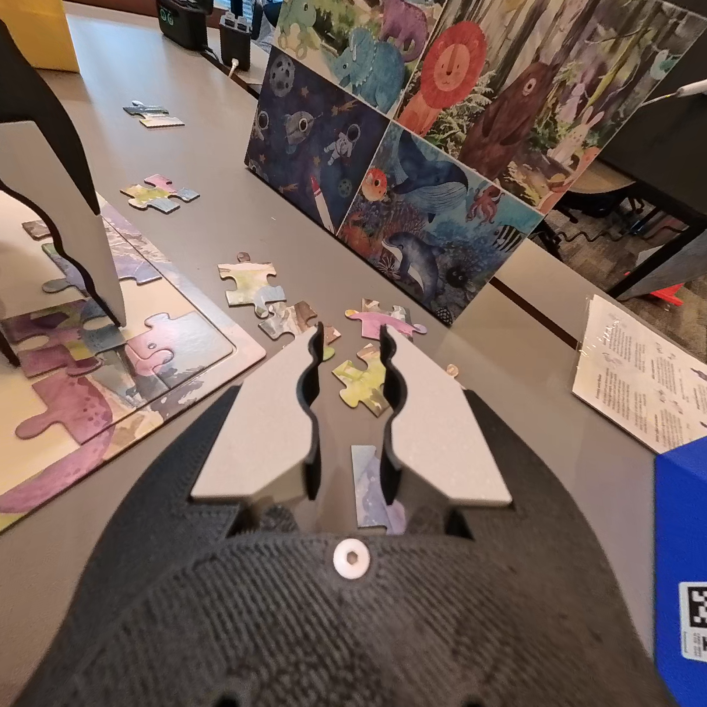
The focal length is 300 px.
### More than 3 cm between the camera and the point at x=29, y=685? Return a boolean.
true

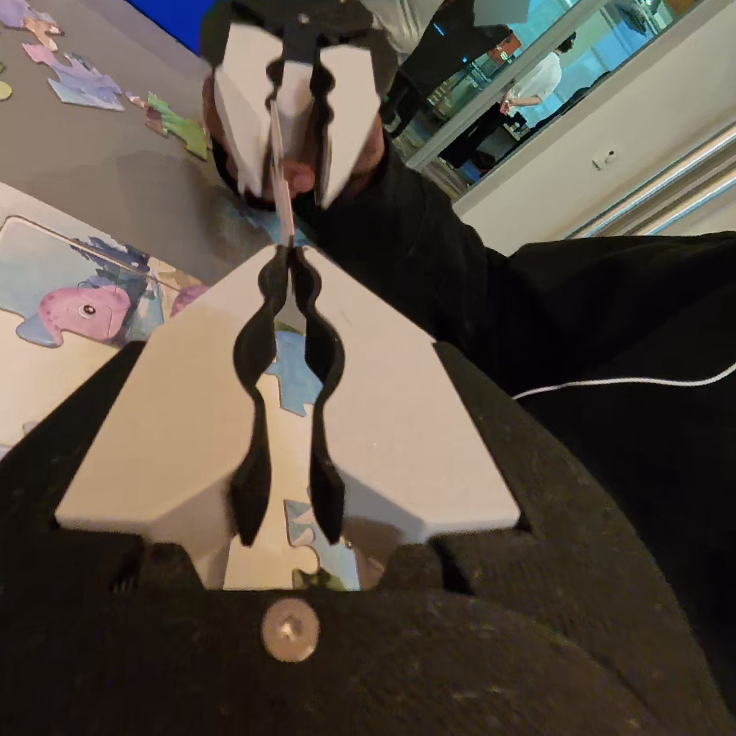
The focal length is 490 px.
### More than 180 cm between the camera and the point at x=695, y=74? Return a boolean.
true

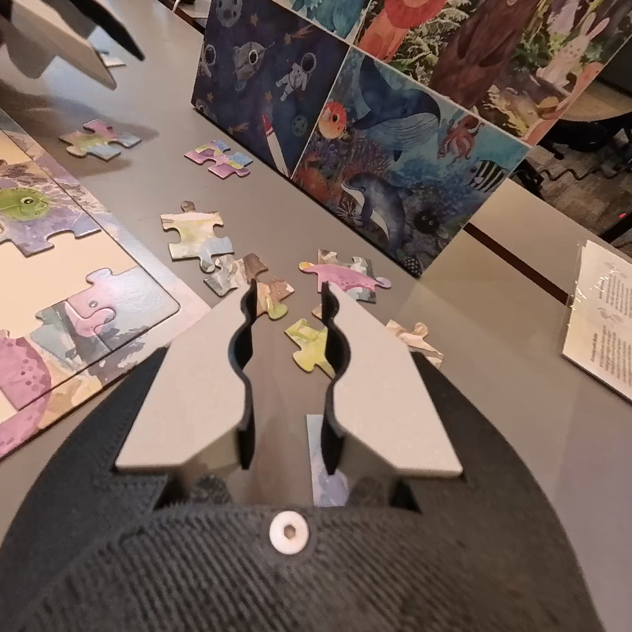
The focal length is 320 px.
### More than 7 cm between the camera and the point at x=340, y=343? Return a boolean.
true

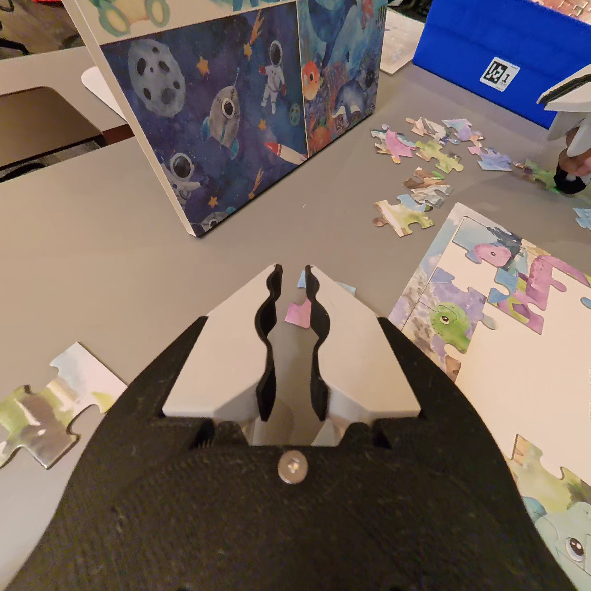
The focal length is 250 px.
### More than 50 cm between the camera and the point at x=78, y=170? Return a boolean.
false

